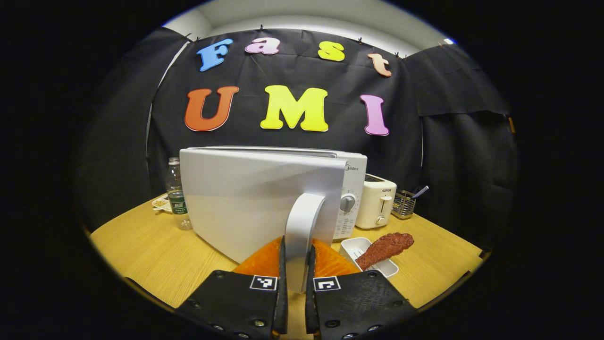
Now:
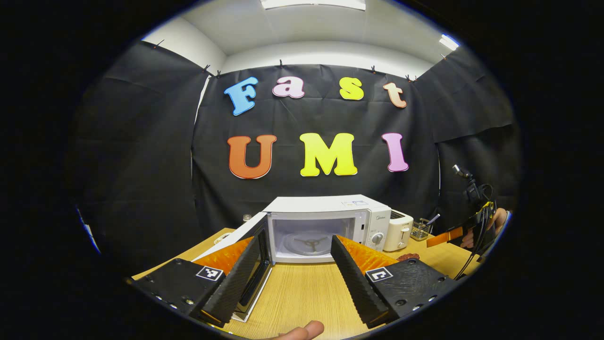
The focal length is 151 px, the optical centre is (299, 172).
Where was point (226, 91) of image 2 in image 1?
[199, 52]
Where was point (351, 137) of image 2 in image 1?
[324, 92]
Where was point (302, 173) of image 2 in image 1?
[262, 124]
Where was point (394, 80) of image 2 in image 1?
[381, 53]
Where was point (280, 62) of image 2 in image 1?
[261, 27]
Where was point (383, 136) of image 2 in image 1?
[361, 96]
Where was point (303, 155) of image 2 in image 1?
[266, 106]
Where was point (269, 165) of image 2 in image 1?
[226, 116]
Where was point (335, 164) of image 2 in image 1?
[302, 117]
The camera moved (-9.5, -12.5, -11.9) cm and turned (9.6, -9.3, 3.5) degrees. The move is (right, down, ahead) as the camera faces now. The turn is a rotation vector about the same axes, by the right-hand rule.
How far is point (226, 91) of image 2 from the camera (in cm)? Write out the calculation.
Same point in image 1: (199, 52)
Lens distortion: too large to triangulate
Depth by eye ~ 85.7 cm
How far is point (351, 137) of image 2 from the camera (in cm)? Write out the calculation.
Same point in image 1: (324, 92)
Lens distortion: too large to triangulate
Depth by eye ~ 88.0 cm
